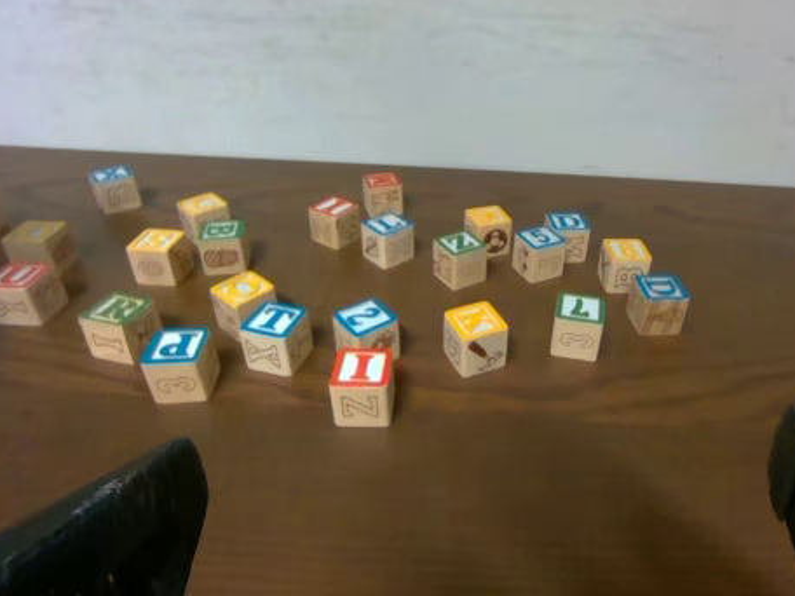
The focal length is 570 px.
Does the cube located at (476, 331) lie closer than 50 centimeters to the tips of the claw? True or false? true
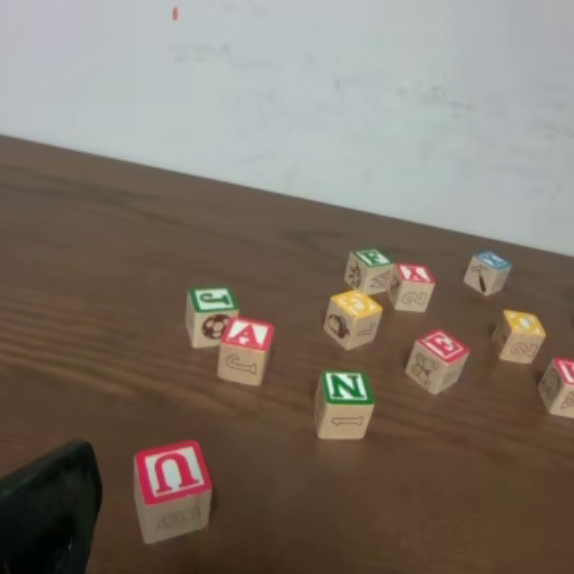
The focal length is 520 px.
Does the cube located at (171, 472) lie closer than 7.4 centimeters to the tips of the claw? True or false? false
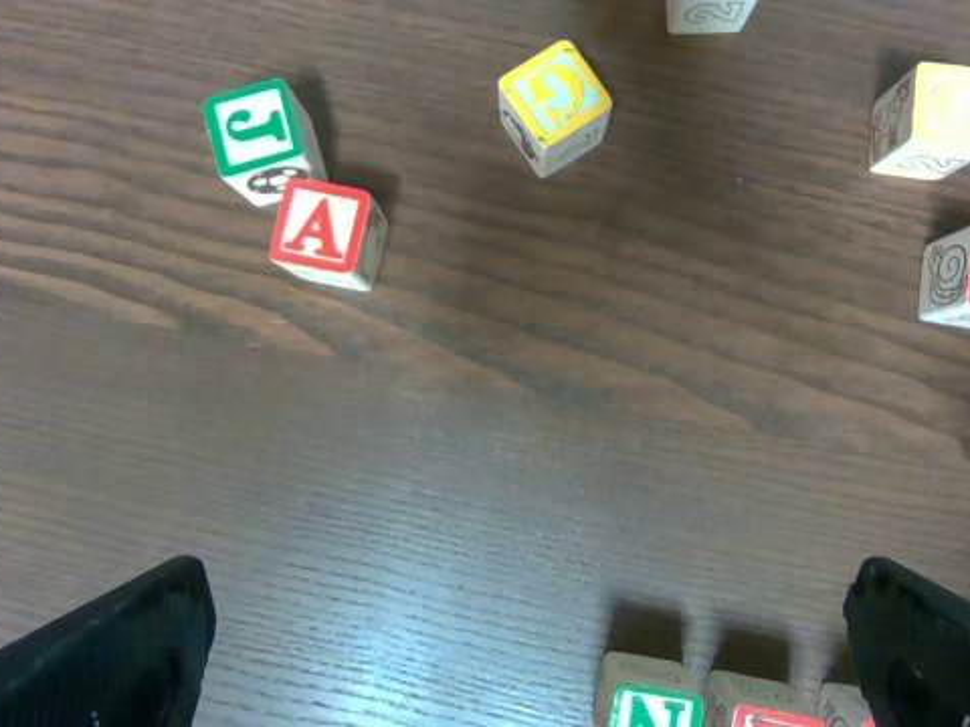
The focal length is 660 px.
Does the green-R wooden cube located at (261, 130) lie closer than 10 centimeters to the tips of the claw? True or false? false
